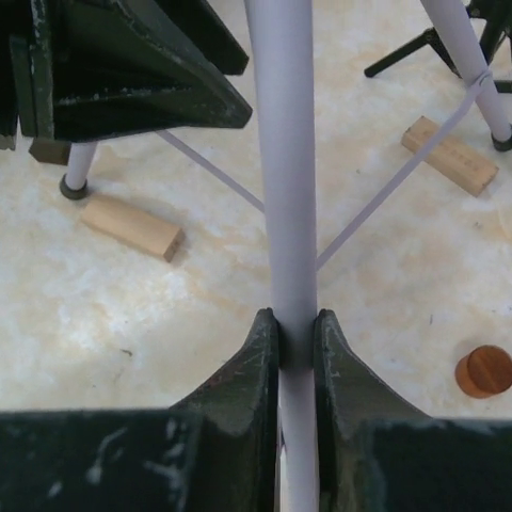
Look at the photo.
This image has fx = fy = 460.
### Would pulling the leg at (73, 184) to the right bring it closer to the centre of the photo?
Yes.

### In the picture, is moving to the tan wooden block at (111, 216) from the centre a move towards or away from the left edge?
Towards.

